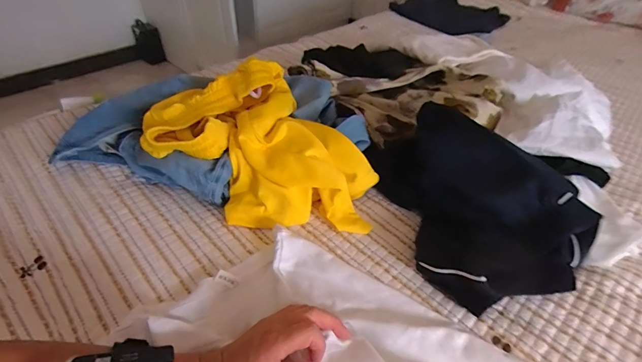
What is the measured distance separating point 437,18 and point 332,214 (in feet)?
3.549

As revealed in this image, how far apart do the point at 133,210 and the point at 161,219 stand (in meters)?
0.048

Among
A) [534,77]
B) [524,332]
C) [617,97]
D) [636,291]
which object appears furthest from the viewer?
[617,97]

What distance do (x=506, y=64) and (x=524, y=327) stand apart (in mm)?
529

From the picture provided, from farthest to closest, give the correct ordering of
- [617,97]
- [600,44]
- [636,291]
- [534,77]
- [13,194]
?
1. [600,44]
2. [617,97]
3. [534,77]
4. [13,194]
5. [636,291]

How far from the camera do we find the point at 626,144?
0.720 meters

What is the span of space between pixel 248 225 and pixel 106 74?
1869 millimetres

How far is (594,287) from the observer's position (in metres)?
0.449

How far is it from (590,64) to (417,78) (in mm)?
655

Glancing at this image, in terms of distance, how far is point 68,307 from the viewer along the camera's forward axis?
1.348 ft

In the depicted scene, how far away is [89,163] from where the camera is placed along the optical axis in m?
0.566

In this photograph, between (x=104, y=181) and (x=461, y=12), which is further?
(x=461, y=12)

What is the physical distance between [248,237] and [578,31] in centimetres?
138.5

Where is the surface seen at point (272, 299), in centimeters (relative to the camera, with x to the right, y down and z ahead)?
(-5.6, 13.5, 39.8)

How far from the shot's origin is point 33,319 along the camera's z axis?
0.410 m

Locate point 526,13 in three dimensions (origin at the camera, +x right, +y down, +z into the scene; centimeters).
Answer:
(79.5, -64.5, 134.5)

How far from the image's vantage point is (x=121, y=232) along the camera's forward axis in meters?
0.465

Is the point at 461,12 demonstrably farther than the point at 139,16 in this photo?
No

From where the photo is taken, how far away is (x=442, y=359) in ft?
1.178

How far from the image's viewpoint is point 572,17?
4.287 feet

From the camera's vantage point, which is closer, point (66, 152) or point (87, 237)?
point (87, 237)

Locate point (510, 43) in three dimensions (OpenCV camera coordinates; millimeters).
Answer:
(607, -438, 1112)

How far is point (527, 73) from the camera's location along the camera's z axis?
0.669 meters
